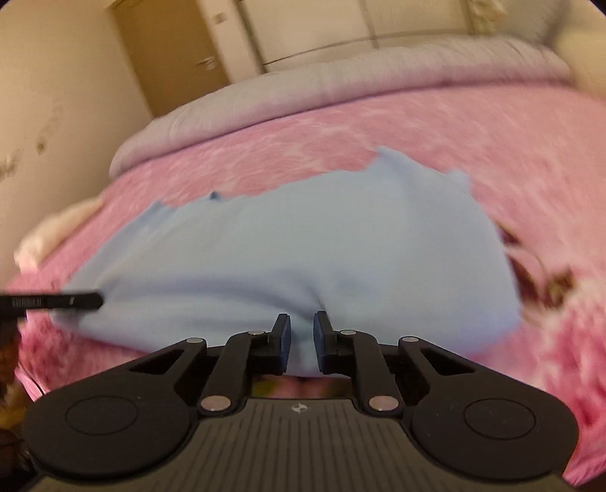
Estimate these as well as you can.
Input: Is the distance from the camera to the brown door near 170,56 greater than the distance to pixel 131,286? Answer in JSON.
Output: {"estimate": true}
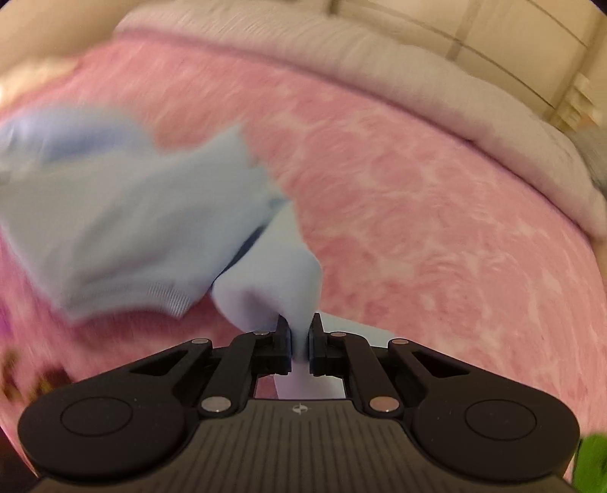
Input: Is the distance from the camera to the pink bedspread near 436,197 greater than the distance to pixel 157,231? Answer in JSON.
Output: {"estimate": true}
